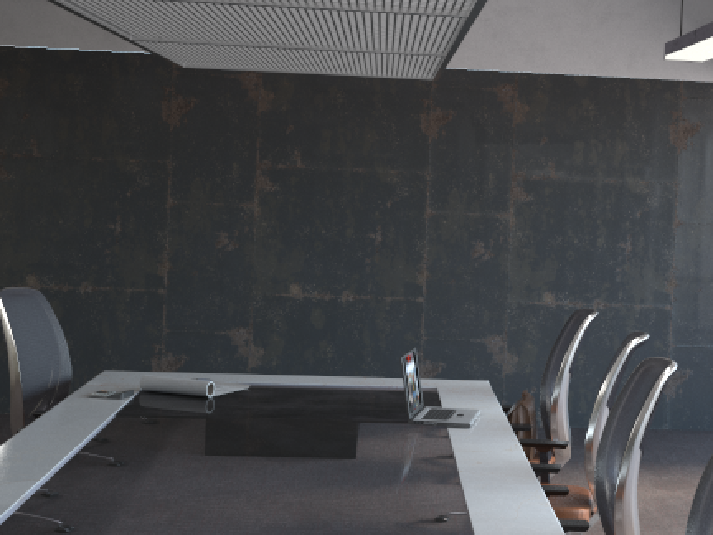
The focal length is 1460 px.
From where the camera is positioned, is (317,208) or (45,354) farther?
(317,208)

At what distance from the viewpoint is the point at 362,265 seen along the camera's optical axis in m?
10.5

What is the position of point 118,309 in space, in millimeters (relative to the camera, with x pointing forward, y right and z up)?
(10517, -1639, -286)

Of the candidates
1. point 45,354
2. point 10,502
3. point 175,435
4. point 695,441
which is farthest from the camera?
point 695,441

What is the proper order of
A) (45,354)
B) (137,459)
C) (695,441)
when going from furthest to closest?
(695,441)
(45,354)
(137,459)

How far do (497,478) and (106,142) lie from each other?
602cm

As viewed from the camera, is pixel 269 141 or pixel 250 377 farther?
pixel 269 141

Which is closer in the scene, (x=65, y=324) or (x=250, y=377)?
(x=250, y=377)

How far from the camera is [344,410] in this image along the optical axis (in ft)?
21.2

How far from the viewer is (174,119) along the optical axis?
34.2 ft

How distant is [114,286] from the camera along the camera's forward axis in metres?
10.5

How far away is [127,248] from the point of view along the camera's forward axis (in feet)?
34.4

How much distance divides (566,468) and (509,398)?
59.3 inches

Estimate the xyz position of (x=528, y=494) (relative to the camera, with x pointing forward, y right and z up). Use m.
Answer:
(4.82, 0.57, -0.75)

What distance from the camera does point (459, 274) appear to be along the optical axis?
10458 mm

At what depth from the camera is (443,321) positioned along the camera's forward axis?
34.4 ft

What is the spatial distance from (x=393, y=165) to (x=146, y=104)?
5.78 feet

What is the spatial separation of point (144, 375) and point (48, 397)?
2.01ft

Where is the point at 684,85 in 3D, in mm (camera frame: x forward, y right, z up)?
(10342, 2357, 1316)

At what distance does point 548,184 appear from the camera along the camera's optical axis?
1040 centimetres

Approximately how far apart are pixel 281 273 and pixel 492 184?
162cm

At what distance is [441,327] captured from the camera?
10.5 m

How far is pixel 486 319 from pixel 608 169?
1.39m
